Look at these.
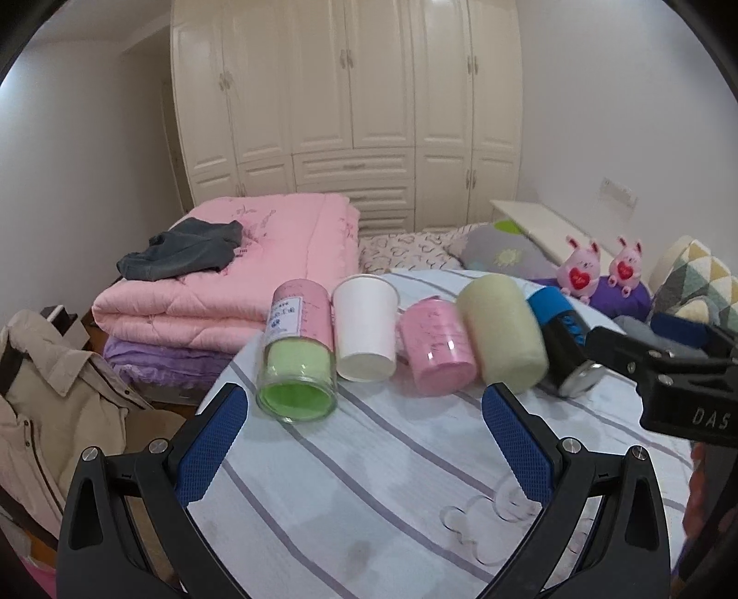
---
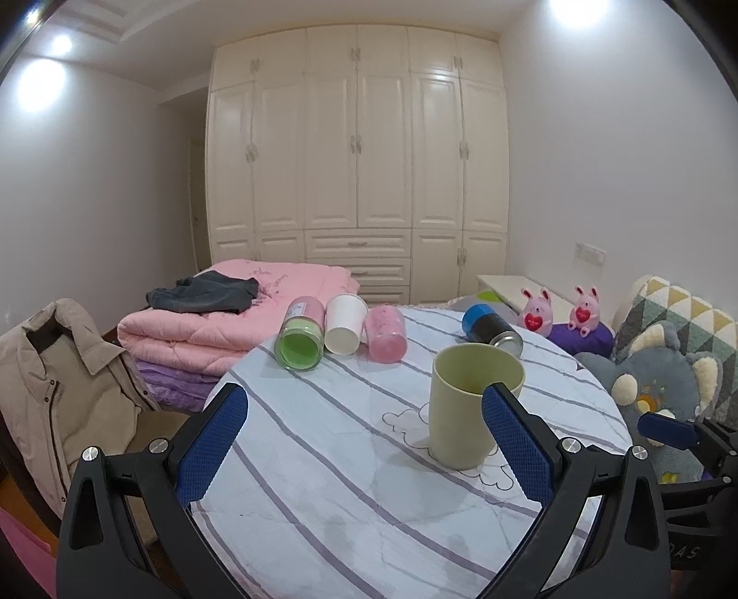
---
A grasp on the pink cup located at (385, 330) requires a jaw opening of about 0.055 m.
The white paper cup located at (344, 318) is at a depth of 0.420 m.
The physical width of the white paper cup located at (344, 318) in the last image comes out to 0.059 m.
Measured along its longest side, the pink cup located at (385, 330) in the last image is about 0.088 m.
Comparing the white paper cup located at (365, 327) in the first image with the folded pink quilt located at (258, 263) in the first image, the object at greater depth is the folded pink quilt.
